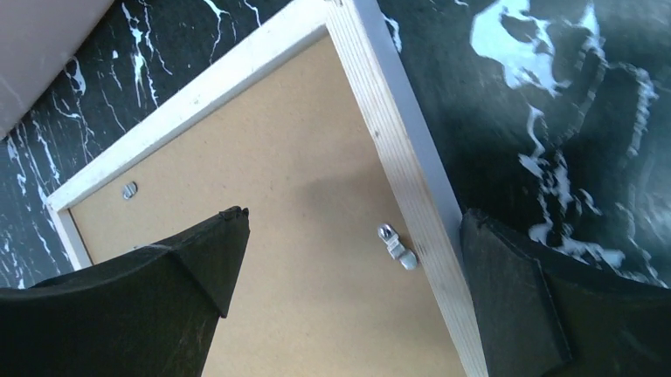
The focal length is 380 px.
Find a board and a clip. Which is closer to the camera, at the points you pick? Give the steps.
Board: pixel (297, 220), depth ≈ 19.2 cm
Clip: pixel (397, 246), depth ≈ 16.2 cm
Compare the depths: 16.2 < 19.2
Closer: clip
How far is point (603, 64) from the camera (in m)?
0.123
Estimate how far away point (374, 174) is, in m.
0.164
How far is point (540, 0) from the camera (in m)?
0.128
